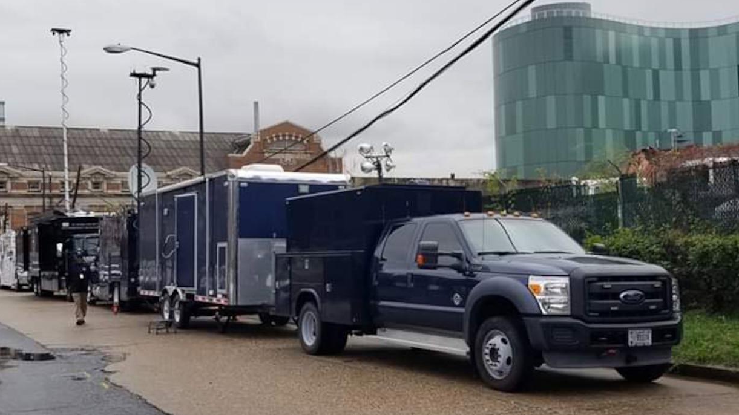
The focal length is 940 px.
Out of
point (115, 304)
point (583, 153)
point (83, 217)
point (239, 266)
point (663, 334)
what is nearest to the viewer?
point (663, 334)

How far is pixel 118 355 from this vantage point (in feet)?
47.1

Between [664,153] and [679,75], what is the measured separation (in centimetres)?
4877

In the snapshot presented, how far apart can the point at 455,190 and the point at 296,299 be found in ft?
9.60

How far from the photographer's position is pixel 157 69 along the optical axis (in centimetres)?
3315

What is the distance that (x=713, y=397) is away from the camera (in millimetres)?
9463

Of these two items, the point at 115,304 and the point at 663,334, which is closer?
the point at 663,334

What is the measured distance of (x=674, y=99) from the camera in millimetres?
68897

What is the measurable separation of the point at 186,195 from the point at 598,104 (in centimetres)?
5393

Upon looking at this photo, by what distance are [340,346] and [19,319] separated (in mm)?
12750

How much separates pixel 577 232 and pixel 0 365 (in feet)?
34.8

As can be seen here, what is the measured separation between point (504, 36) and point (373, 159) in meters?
48.6

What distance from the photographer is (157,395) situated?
1022cm

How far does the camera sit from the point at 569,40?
67336mm

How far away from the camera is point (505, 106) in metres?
71.2

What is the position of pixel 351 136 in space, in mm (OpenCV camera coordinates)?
(-359, -1445, 19093)

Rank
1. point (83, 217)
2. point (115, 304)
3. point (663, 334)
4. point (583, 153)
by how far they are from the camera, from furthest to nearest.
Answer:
point (583, 153) > point (83, 217) > point (115, 304) > point (663, 334)

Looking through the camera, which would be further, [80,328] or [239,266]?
[80,328]

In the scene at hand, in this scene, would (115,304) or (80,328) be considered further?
(115,304)

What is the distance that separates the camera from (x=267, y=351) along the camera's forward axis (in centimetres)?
1440

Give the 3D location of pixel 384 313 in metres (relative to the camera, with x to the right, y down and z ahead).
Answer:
(0.19, 1.37, 12.11)

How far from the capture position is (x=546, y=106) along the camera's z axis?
67.8m

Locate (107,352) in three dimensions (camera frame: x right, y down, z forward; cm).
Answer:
(-414, 230, 1474)
